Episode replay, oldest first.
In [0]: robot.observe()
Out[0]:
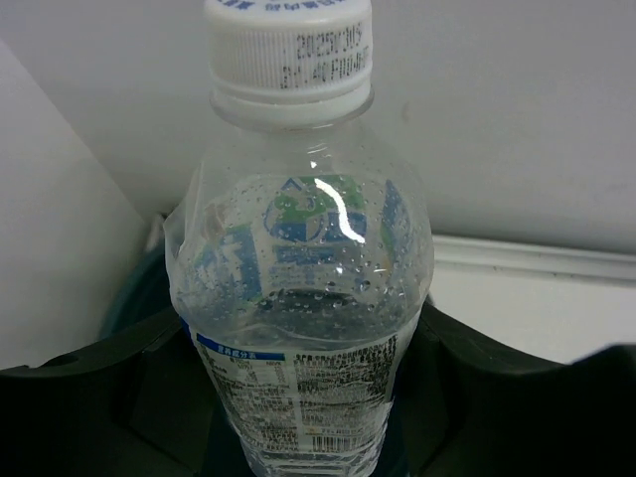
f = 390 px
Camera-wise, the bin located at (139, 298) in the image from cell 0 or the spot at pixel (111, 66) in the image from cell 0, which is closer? the bin located at (139, 298) in the image from cell 0
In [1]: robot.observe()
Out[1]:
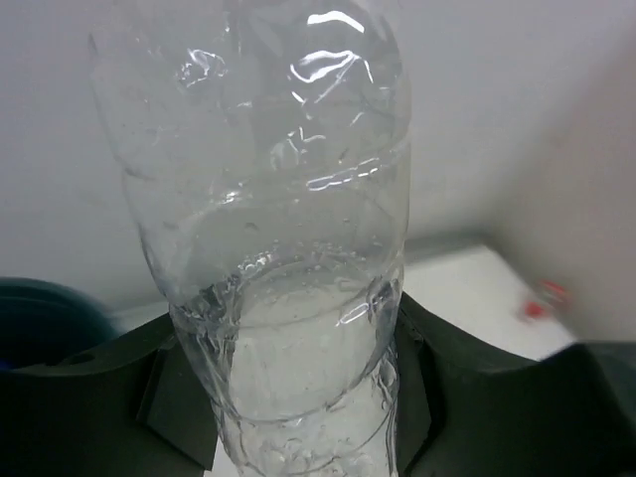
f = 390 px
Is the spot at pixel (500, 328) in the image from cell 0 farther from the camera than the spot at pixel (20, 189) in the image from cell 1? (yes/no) yes
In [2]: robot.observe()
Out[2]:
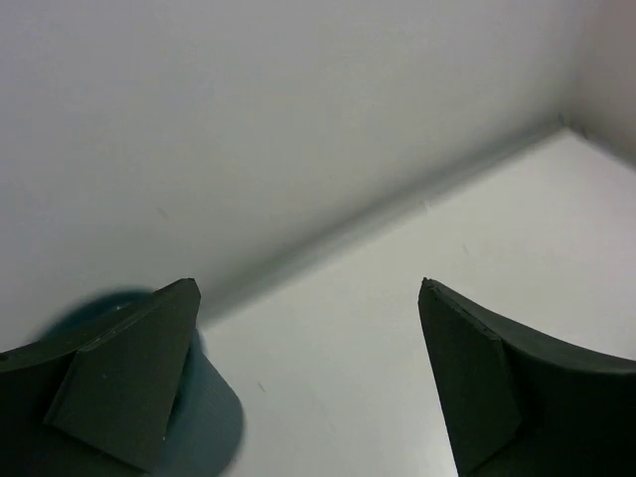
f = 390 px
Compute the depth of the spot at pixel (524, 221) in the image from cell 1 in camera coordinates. 97.4 cm
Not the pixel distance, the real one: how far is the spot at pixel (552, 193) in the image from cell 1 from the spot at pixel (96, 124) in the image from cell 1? 91.6 cm
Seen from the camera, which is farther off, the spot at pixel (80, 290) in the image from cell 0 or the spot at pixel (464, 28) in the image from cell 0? the spot at pixel (80, 290) in the image from cell 0
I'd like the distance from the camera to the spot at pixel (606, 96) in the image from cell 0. 35.8 cm
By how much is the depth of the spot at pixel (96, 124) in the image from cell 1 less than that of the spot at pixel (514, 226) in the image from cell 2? 29.9 cm
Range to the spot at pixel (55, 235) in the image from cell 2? 54.1 cm
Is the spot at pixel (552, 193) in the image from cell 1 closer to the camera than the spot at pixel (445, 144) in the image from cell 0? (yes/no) no
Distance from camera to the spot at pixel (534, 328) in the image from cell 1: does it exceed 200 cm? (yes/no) no
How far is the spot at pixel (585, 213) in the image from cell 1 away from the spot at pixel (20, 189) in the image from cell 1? 99.9 cm
